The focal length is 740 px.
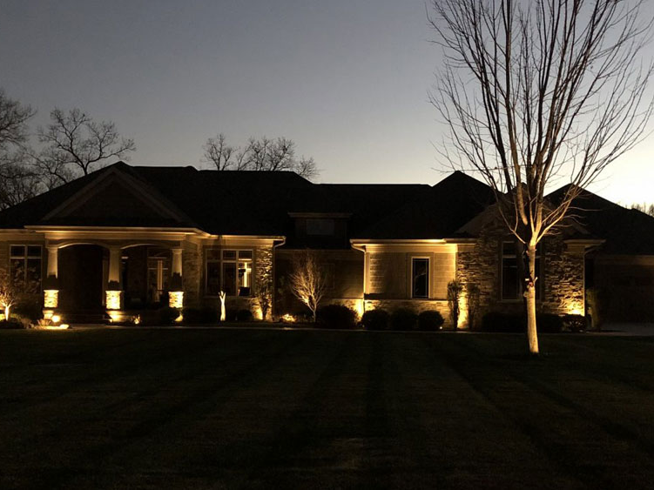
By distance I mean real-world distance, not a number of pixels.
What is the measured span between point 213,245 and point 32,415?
20469 mm

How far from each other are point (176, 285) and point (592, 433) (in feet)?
68.3

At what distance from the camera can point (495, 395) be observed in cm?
1117

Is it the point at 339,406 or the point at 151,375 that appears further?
the point at 151,375

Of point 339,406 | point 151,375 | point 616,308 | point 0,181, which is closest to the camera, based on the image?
point 339,406

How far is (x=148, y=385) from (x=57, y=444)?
4316 mm

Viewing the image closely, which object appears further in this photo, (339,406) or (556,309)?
(556,309)

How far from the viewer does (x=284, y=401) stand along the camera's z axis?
10472 millimetres

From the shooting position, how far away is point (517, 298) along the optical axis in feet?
87.2

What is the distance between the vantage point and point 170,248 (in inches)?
1079

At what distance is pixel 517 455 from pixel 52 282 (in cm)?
2294

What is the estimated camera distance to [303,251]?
3083 cm

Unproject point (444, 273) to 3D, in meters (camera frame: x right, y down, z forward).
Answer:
(4.42, 1.08, 27.81)

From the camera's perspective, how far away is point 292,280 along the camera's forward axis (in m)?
29.9

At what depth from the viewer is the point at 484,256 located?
26.5 meters

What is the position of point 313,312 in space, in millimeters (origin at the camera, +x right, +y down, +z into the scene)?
(-499, 2570, 28418)

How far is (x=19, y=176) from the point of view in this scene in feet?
128

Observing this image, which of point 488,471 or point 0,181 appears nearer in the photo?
point 488,471

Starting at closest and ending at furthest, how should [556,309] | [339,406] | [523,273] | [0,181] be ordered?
[339,406], [523,273], [556,309], [0,181]

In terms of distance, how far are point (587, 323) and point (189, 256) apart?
14922 millimetres

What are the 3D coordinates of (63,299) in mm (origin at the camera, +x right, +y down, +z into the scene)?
(-10268, 2137, 29026)

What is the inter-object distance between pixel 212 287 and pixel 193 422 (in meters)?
21.1

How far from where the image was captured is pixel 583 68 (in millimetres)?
14904
